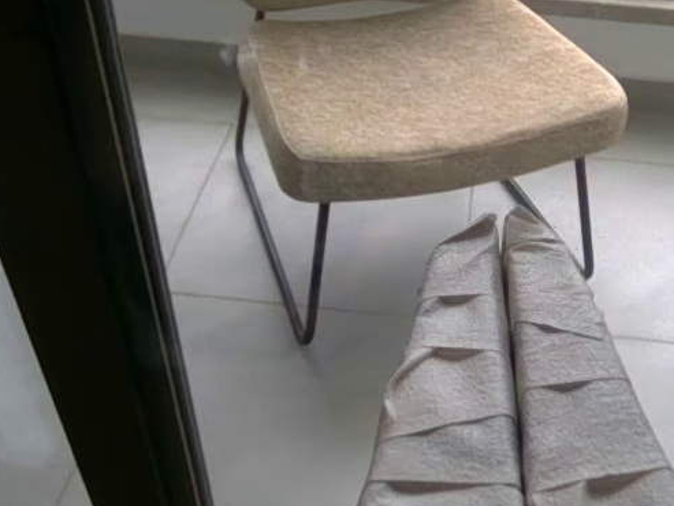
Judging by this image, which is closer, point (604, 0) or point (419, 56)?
point (419, 56)

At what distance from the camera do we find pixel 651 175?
1925 mm

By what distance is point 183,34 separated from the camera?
222.5 cm

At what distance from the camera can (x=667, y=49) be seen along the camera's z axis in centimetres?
204.7

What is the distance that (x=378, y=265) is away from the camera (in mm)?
1721

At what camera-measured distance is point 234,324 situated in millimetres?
1629

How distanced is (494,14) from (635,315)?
2.117 ft

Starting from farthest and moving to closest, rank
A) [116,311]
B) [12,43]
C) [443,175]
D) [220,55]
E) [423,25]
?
[220,55] → [423,25] → [443,175] → [116,311] → [12,43]

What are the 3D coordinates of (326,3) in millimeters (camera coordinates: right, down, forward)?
(-20, -481, 1728)

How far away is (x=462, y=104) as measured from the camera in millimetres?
1464

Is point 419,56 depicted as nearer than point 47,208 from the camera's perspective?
No

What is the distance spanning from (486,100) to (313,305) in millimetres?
455

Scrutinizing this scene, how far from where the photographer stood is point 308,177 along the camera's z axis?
4.394 feet

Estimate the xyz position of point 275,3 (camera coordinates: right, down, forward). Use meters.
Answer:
(-0.115, -0.470, 1.698)

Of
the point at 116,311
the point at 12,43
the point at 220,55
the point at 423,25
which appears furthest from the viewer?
the point at 220,55

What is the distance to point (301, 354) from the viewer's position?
156.9 centimetres

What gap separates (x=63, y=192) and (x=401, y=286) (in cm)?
110.2

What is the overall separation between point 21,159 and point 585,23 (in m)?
1.710

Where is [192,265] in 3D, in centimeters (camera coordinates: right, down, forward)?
(-28.3, 2.9, 175.5)

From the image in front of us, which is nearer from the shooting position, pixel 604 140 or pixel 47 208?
pixel 47 208

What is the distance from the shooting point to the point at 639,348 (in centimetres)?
153.9

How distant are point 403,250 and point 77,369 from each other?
1071mm

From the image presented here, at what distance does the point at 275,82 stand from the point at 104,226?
0.888 m
